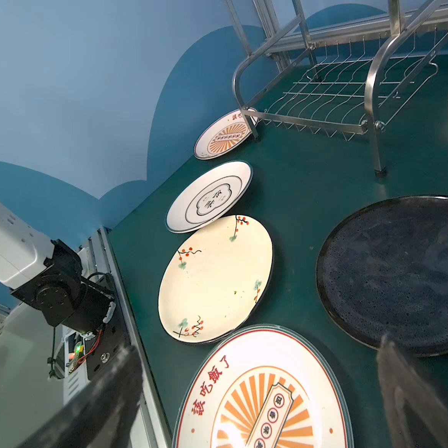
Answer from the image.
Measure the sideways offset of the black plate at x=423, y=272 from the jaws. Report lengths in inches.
About 7.1 inches to the right, I think.
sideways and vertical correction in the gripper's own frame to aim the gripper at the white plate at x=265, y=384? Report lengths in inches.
It's 0.6 inches to the right and 7.4 inches down in the gripper's frame.
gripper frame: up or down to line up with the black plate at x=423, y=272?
For pointing at the black plate at x=423, y=272, the required vertical shift in the end effector's frame is down.
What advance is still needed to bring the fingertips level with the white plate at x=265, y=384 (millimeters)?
Close to 101 millimeters.
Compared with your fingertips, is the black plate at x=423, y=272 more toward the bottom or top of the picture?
The black plate at x=423, y=272 is closer to the top edge than the fingertips.
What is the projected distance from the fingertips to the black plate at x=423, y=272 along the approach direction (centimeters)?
Approximately 14.6 centimeters.
